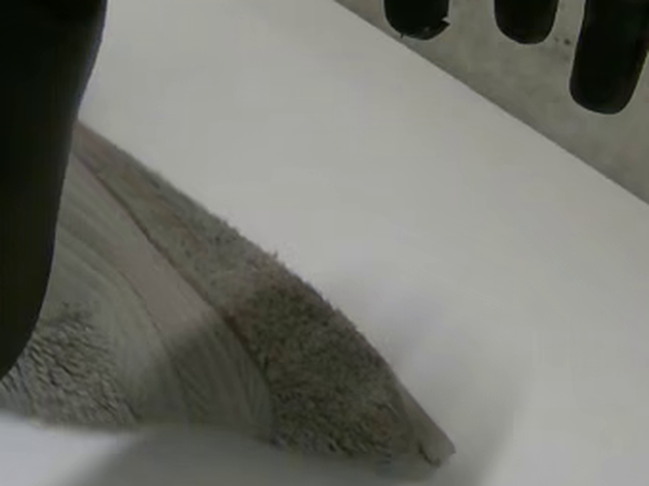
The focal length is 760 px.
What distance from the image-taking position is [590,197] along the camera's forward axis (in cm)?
58.7

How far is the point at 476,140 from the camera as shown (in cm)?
57.8

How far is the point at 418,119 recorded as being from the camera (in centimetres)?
55.8

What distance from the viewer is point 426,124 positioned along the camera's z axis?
55.3 centimetres

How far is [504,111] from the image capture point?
67.8 cm

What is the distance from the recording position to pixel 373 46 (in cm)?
64.4

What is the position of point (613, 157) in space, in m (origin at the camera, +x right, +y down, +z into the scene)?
(0.255, -0.076, 0.650)

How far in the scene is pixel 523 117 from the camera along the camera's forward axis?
2.211 feet

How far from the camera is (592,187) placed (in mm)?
612

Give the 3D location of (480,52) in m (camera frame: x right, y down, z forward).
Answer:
(0.140, -0.171, 0.678)

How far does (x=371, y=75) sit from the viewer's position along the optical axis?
0.585m
